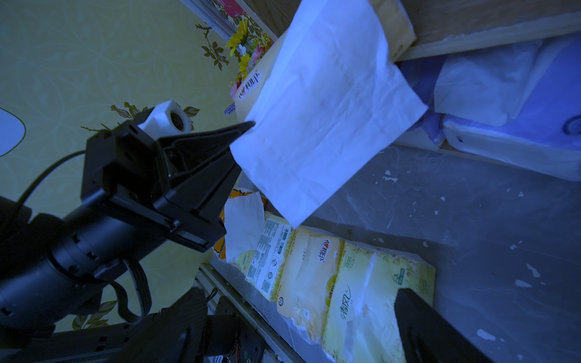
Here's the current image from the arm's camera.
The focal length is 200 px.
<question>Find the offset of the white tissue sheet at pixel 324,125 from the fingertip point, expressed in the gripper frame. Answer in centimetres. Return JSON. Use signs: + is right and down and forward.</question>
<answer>{"right_cm": 1.7, "down_cm": -5.9, "forward_cm": 7.4}</answer>
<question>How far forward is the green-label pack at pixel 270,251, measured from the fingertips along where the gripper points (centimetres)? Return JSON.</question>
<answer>{"answer_cm": 19.8}</answer>
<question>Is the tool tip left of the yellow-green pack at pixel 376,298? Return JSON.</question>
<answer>{"answer": true}</answer>
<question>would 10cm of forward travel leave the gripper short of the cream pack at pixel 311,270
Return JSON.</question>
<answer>{"answer": true}</answer>
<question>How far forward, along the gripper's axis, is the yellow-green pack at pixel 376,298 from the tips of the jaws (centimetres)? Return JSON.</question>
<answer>{"answer_cm": 7.7}</answer>
